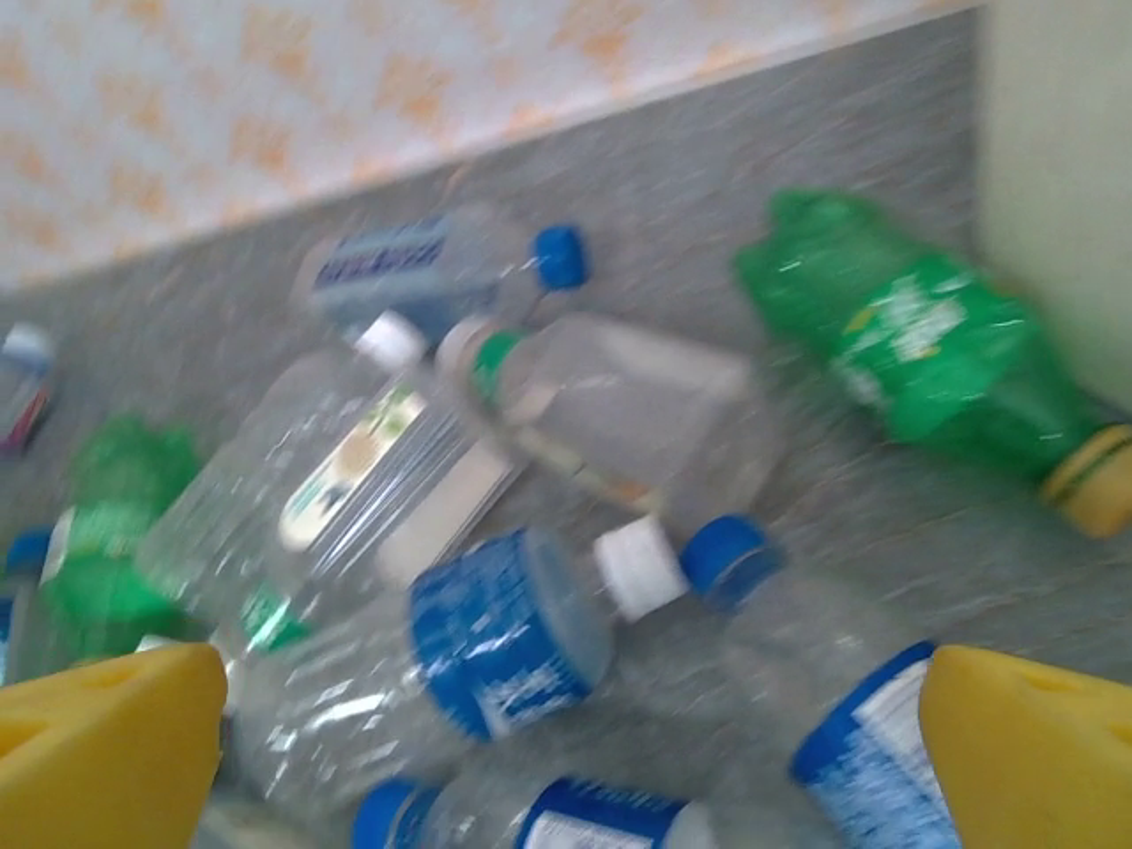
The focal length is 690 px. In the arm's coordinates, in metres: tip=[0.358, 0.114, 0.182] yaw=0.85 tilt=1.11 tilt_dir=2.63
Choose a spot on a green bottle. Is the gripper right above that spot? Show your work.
Green bottle: pixel (918, 354)
Where the gripper would land: (779, 805)
Gap right in the image ≈ 0.073 m
Gap up in the image ≈ 0.119 m
Image right, in the arm's axes = (cos(yaw), sin(yaw)) = (cos(0.85), sin(0.85)) = (0.660, 0.751)
Image up, in the arm's axes = (-sin(yaw), cos(yaw)) = (-0.751, 0.660)
Move = gap right × image right + gap up × image up = 0.073 × (0.660, 0.751) + 0.119 × (-0.751, 0.660) = (-0.041, 0.133) m
Target = tip + move = (0.358, 0.114) + (-0.041, 0.133) = (0.317, 0.247) m
Distance to move = √((-0.041)² + 0.133²) = 0.139 m
Lined up (within 0.02 m)? 0.139 ≥ 0.02, so no
